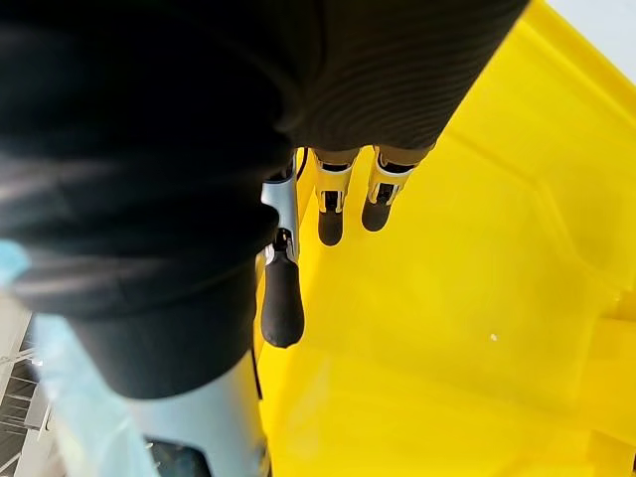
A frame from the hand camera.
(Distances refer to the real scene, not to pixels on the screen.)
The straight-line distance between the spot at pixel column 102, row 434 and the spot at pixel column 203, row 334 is 1.7 inches.
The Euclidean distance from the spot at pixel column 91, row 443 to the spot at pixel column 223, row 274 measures 2.4 inches.
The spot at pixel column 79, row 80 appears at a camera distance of 1.4 inches.
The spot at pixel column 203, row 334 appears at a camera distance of 2.2 inches.
